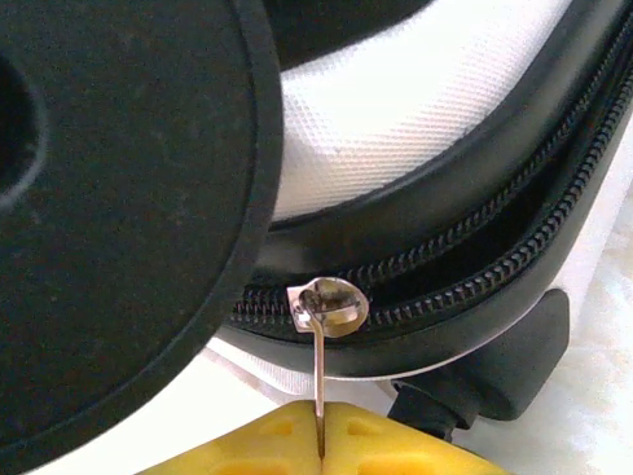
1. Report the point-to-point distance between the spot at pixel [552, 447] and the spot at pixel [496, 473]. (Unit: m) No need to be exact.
Looks like 0.11 m.
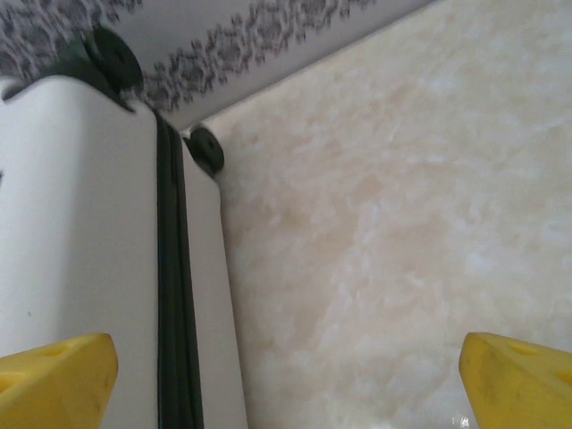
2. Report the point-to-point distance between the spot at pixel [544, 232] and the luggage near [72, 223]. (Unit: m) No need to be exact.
Looks like 0.34 m.
